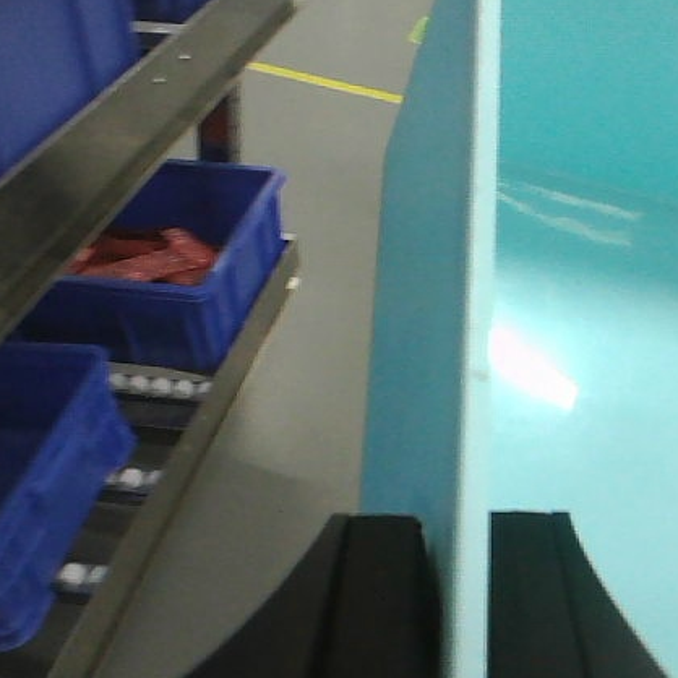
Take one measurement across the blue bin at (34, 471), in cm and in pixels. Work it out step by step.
True span: about 33.8 cm
Opposite edges: (34, 346), (34, 631)
Span in pixels = 631 - 346 = 285 px
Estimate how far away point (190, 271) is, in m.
1.325
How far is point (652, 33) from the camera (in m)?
0.242
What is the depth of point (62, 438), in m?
0.921
